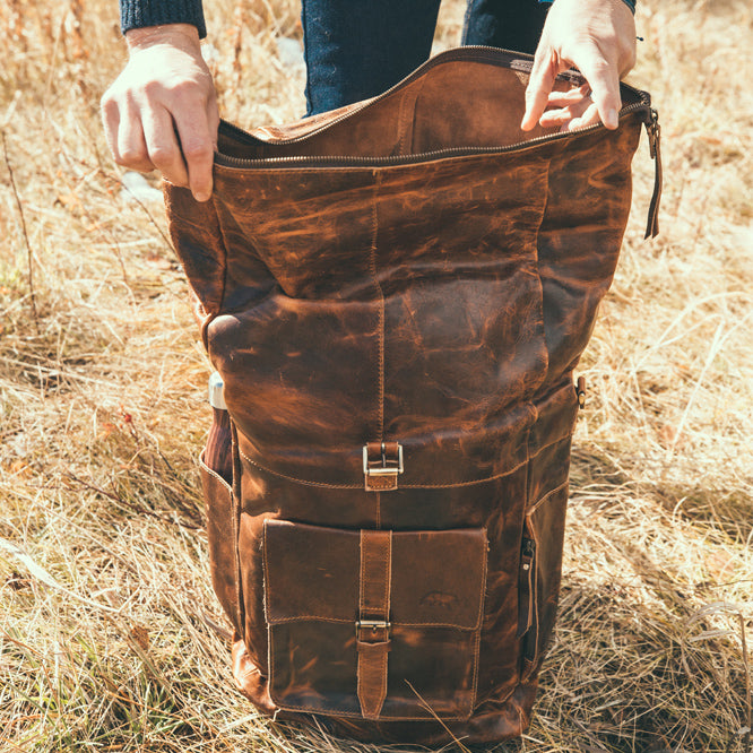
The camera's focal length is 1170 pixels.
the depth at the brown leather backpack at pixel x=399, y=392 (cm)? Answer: Around 97.8 centimetres.
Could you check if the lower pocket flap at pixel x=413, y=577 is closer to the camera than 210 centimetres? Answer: Yes.
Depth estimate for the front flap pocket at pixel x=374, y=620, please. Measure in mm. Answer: Around 1052 millimetres.
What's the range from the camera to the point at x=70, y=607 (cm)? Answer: Around 123.9 centimetres.
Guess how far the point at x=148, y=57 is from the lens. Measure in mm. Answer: Around 921 millimetres.
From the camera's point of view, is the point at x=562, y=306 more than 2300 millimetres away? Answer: No.
